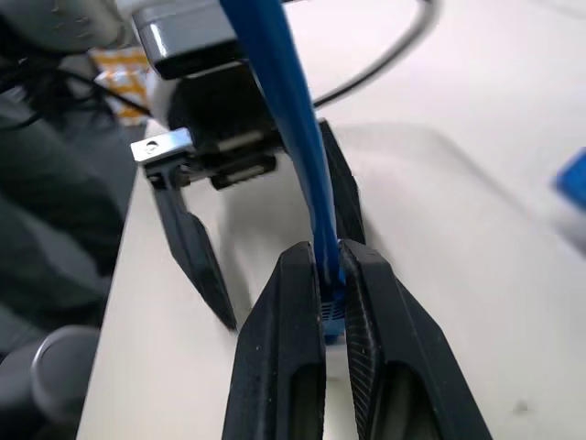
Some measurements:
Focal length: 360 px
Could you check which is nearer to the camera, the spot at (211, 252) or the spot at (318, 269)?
The spot at (318, 269), it seems.
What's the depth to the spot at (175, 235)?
Close to 14.1 cm.
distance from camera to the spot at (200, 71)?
About 13.3 cm.
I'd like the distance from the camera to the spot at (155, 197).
Roughly 14.8 cm from the viewpoint.
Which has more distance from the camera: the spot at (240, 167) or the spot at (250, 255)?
It would be the spot at (250, 255).
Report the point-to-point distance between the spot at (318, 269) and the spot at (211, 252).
My estimate is 7.0 cm.
